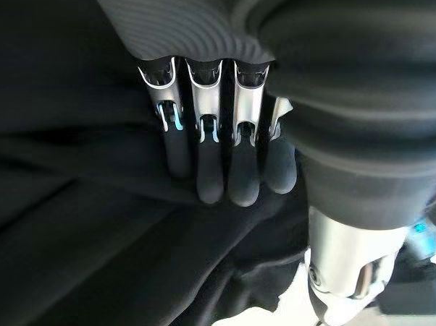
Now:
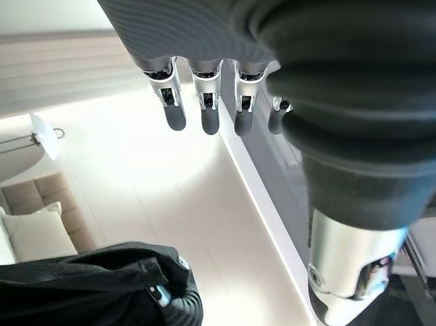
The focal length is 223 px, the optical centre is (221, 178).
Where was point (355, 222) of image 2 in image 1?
on the gripper
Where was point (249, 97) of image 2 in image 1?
moved
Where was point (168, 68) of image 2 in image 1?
on the gripper
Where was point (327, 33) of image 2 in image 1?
on the gripper
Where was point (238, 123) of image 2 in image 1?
moved
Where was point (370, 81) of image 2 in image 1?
on the gripper
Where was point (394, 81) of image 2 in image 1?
on the gripper
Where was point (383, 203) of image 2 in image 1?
on the gripper
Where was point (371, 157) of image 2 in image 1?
on the gripper
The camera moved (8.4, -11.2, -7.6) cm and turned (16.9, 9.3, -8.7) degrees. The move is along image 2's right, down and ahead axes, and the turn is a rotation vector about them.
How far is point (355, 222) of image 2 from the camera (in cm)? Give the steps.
Same point in image 1: it moves with the camera, so can't triangulate
Estimated depth: about 5.8 cm
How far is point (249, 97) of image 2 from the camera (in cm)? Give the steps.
Same point in image 1: it moved, so can't triangulate
Estimated depth: about 16.4 cm
